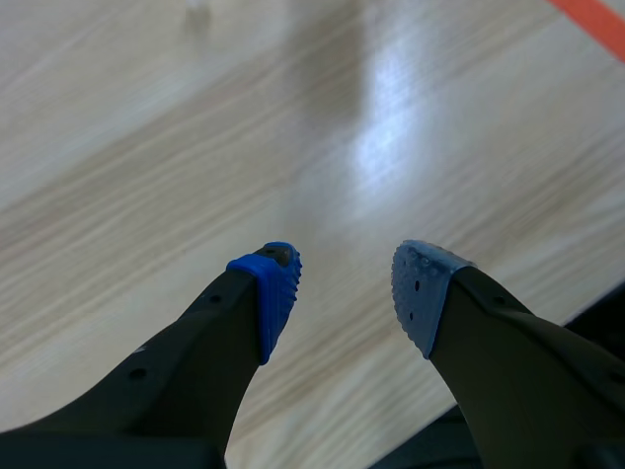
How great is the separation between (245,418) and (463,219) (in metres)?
0.13

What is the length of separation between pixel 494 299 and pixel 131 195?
18.0 cm

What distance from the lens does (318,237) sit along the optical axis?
185 mm

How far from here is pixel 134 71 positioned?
0.23 meters

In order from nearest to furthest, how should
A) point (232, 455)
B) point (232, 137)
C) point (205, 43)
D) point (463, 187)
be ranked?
1. point (232, 455)
2. point (463, 187)
3. point (232, 137)
4. point (205, 43)

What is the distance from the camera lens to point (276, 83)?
0.702 ft

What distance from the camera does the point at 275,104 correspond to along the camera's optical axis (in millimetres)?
210

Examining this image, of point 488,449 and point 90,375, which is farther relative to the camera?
point 90,375

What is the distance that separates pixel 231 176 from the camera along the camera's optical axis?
20.0 cm

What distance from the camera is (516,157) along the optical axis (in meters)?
0.19

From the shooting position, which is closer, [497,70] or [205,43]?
[497,70]

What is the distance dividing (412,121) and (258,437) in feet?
0.54

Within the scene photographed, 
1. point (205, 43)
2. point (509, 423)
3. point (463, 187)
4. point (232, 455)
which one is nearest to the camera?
point (509, 423)

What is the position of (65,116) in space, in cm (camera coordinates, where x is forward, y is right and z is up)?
(22.5, -14.3, 6.9)

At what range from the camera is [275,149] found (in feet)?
0.66

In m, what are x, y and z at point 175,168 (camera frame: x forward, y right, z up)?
(0.206, -0.072, 0.035)

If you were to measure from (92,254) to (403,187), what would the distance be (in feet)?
0.52

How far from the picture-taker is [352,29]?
21.9 cm

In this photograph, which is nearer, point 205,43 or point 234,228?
point 234,228

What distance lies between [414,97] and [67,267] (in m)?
0.20

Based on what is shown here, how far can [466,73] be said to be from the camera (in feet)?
0.66

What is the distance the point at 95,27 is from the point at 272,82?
0.411ft

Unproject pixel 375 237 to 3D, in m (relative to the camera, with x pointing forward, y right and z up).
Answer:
(0.182, 0.030, -0.001)
